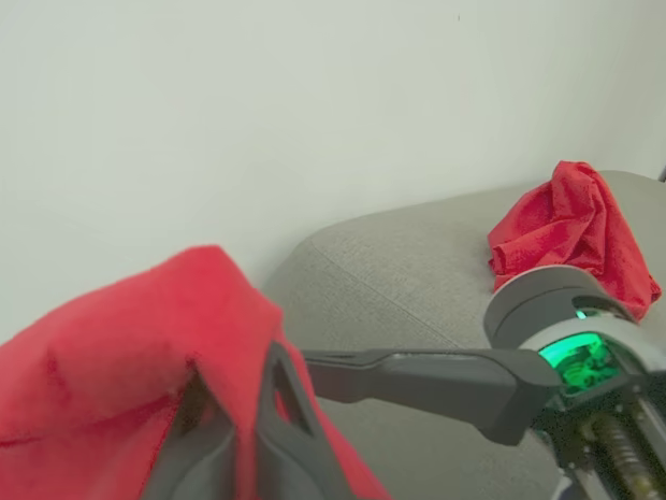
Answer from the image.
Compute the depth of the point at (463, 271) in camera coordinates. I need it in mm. Roughly 616 millimetres from the viewpoint.
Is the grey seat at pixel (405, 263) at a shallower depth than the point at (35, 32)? No
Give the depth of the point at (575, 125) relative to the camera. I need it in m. It's about 1.137 metres away.
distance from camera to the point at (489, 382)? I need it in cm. The depth is 13.9 centimetres.
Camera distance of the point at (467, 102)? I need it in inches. Roughly 33.5 inches from the viewpoint.
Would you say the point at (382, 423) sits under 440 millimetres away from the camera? No
